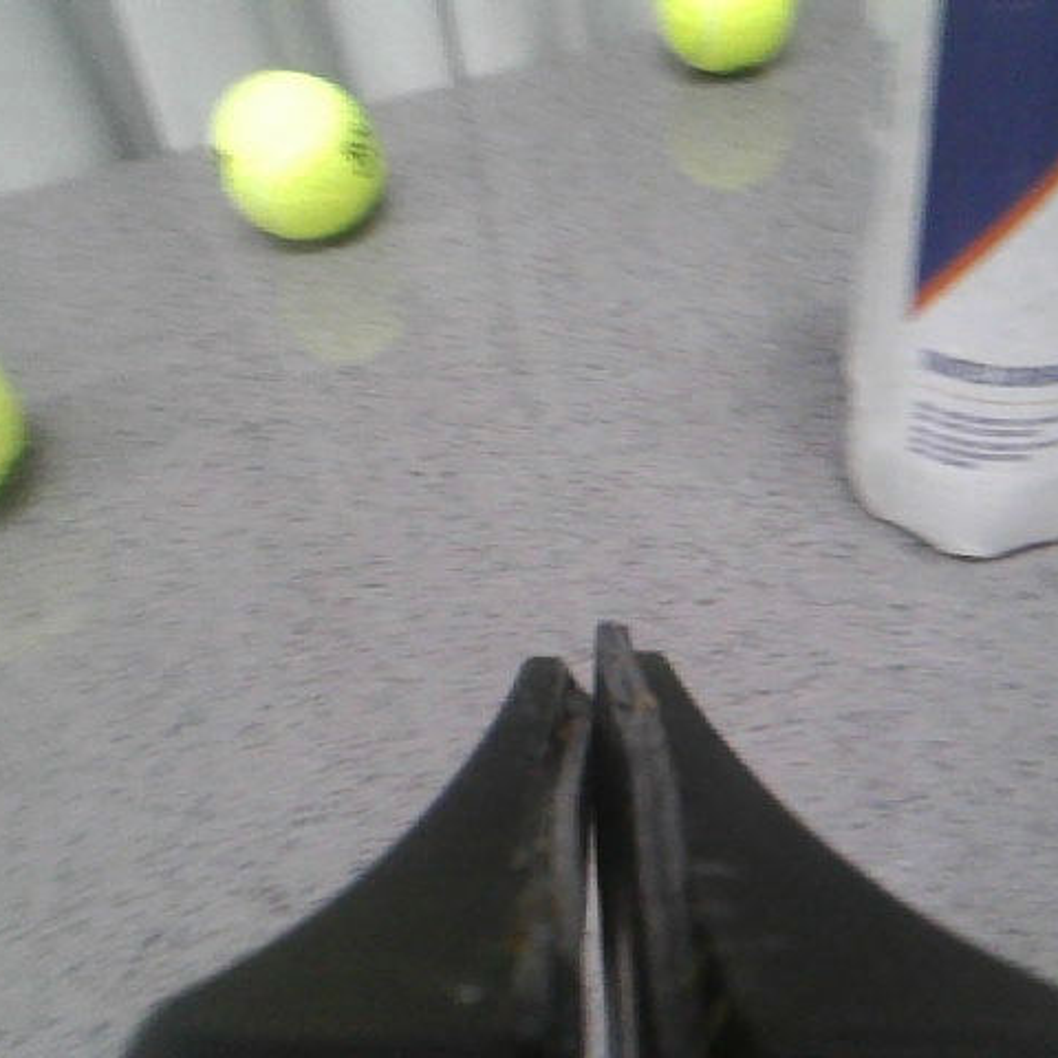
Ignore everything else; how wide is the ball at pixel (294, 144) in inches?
Around 2.7 in.
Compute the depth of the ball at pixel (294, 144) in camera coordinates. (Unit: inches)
Around 17.8 in.
